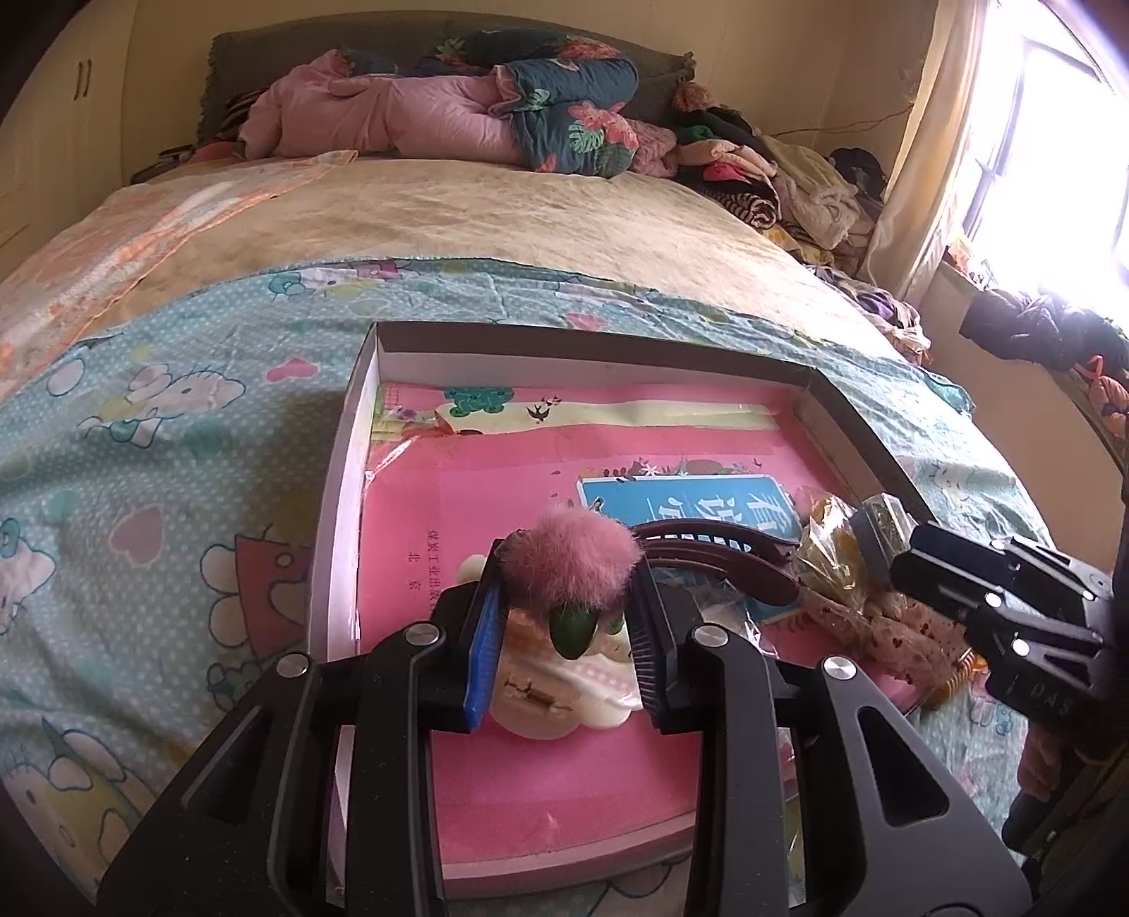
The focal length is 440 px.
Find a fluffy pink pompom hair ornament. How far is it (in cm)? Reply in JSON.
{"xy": [566, 568], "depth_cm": 9.7}
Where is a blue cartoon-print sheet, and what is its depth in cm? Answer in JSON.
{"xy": [245, 361], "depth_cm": 20.6}
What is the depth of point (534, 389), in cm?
24.2
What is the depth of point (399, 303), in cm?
28.4
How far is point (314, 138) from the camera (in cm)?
77.2
